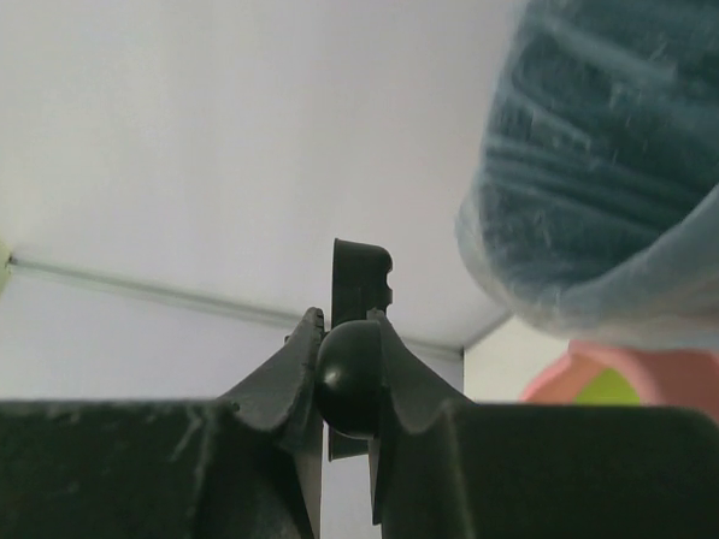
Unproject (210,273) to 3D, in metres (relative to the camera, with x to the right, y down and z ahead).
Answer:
(-0.280, 0.008, 0.874)

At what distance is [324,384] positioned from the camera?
0.328 feet

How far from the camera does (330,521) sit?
848 millimetres

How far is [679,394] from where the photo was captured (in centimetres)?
29.7

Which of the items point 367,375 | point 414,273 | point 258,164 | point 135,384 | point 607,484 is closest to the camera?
point 607,484

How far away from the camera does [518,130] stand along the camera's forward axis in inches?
12.28

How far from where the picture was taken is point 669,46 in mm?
291

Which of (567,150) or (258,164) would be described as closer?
(567,150)

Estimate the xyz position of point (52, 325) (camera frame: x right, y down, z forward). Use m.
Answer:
(-0.592, 0.108, 0.887)

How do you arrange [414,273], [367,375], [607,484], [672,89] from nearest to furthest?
[607,484] → [367,375] → [672,89] → [414,273]

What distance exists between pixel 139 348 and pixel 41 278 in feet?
0.820

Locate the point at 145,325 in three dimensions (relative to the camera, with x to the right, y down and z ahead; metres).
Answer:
(-0.427, 0.112, 0.925)

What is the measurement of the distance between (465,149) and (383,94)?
11.4 cm

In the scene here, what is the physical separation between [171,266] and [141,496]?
0.904 meters

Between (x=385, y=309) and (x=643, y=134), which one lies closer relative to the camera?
(x=385, y=309)

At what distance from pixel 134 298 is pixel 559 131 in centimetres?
88.1

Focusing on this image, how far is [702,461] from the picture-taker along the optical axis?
0.033 m

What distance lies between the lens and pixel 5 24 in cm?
46.3

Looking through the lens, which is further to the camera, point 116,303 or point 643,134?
point 116,303

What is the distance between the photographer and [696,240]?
0.487 ft

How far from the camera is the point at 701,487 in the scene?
3.1 centimetres

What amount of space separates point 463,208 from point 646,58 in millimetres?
148

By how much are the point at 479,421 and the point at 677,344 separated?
18.7 cm
